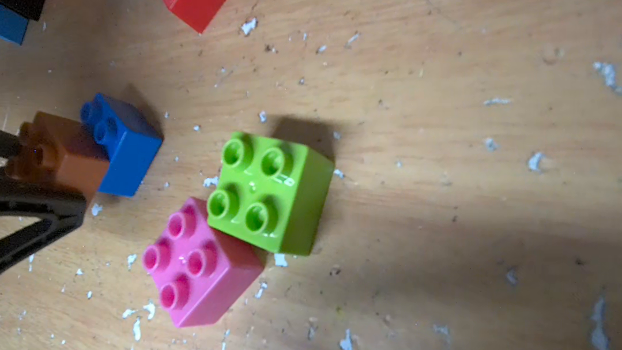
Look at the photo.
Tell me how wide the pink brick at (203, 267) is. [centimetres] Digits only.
3.5

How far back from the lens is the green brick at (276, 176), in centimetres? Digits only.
11.3

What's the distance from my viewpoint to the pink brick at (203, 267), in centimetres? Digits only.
12.3

